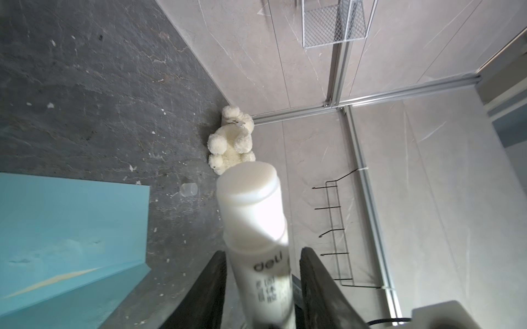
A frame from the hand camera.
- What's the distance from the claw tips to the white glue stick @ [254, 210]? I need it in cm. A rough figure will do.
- 5 centimetres
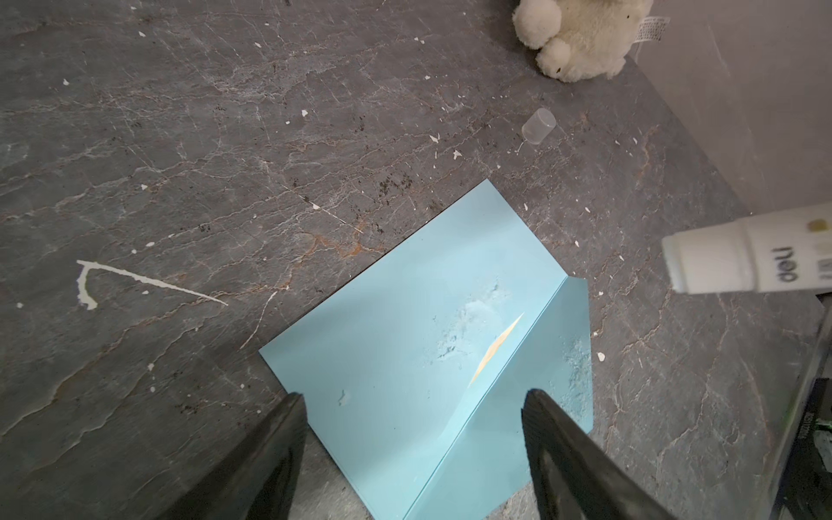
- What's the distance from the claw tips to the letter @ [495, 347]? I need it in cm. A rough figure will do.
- 13 centimetres
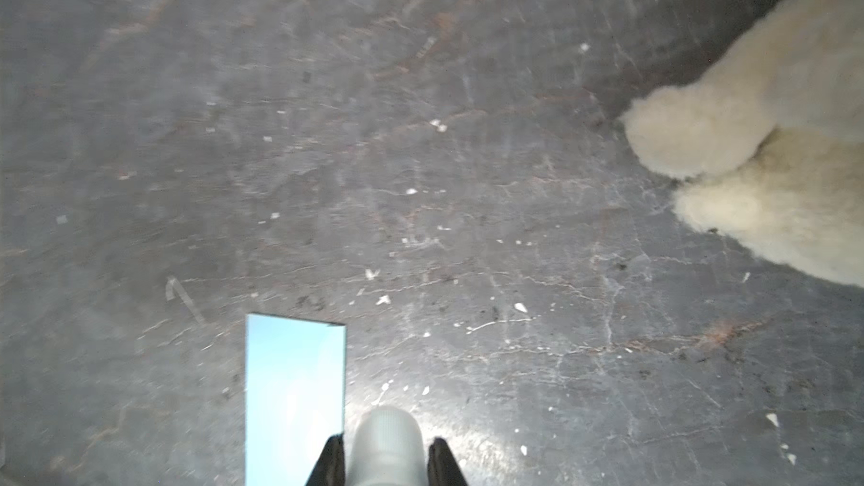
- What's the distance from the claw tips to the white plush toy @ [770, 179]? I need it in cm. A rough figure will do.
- 23 centimetres
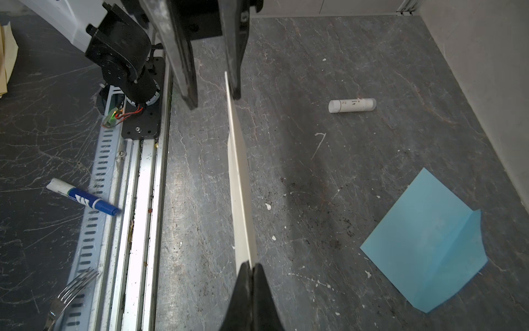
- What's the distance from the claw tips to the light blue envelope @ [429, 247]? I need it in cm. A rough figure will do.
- 41 centimetres
